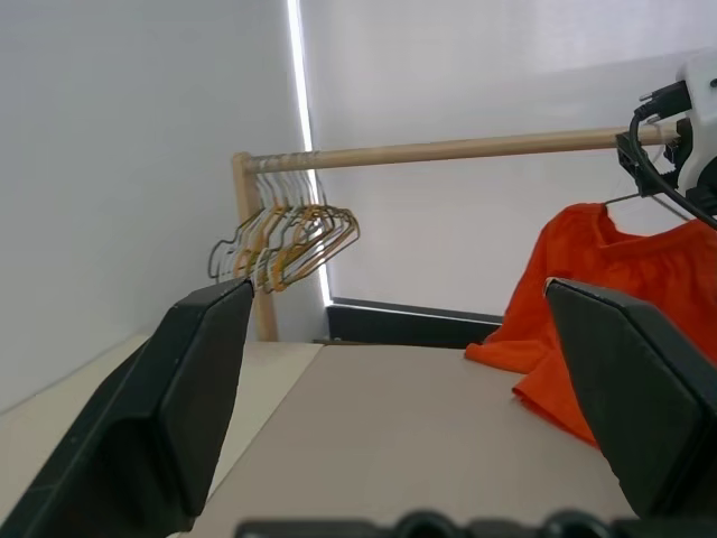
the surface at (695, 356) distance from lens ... 6.8 centimeters
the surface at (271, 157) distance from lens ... 76.7 centimeters
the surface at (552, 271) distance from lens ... 58.6 centimeters
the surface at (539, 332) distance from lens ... 63.9 centimeters
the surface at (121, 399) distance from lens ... 6.3 centimeters
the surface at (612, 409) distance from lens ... 8.0 centimeters
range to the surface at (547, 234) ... 59.5 centimeters
